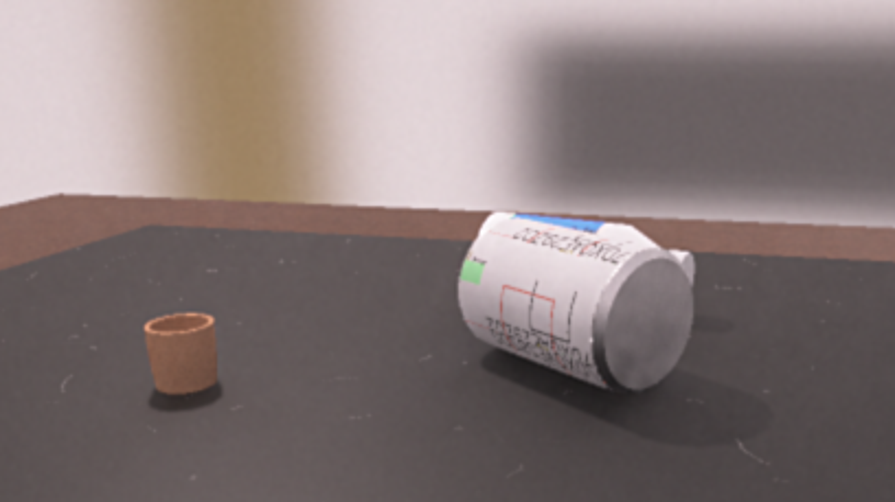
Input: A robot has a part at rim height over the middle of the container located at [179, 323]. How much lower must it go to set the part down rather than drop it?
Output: about 3.0 cm
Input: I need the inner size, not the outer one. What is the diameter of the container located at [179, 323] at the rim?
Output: about 2.9 cm
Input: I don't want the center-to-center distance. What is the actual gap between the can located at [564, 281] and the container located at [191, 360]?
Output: about 12.8 cm
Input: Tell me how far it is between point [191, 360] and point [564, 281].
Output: about 19.1 cm
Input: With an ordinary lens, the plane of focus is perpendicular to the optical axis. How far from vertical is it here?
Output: about 13 degrees
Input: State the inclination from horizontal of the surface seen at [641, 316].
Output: about 90 degrees
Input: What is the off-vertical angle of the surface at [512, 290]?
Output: about 17 degrees
